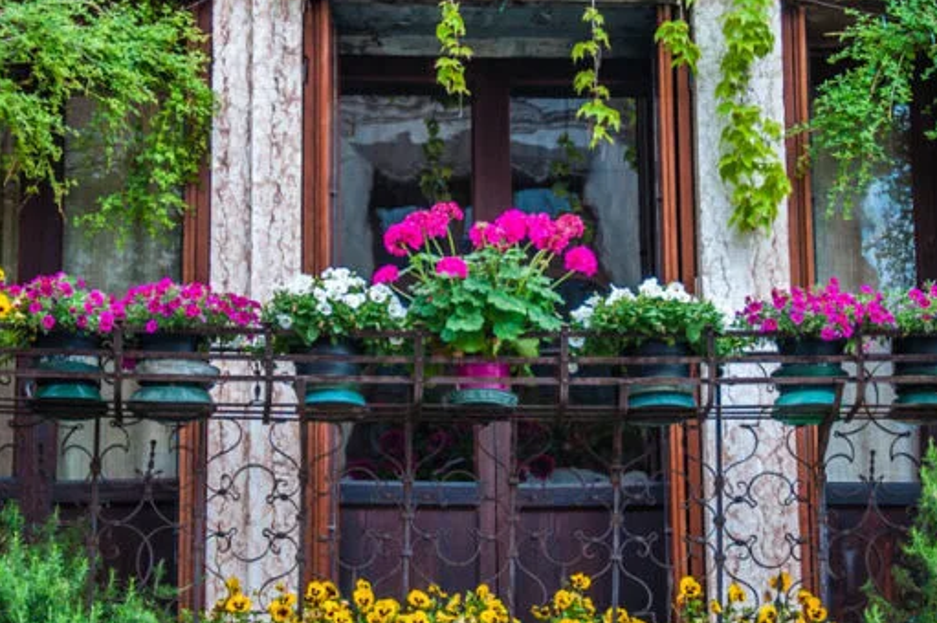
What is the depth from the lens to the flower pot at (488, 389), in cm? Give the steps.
Edge pixels: (451, 398), (517, 398)
Physical span across the view: about 20.4 cm
Span in pixels = 517 - 451 = 66 px
Focal length: about 2750 px
Distance from the camera = focal length * physical span / span in pixels = 2750 * 20.4 / 66 = 850.0 cm
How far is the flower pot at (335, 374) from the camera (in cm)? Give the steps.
Edge pixels: (332, 340), (332, 419)
Physical span across the view: about 23.9 cm
Span in pixels = 419 - 340 = 79 px
Distance from the camera = focal length * physical span / span in pixels = 2750 * 23.9 / 79 = 832.0 cm
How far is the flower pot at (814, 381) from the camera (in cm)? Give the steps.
Edge pixels: (809, 338), (809, 425)
Physical span across the view: about 26.8 cm
Span in pixels = 425 - 338 = 87 px
Distance from the camera = focal length * physical span / span in pixels = 2750 * 26.8 / 87 = 847.1 cm
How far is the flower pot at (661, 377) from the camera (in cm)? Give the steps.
Edge pixels: (660, 341), (660, 424)
Physical span across the view: about 25.3 cm
Span in pixels = 424 - 341 = 83 px
Distance from the camera = focal length * physical span / span in pixels = 2750 * 25.3 / 83 = 838.3 cm
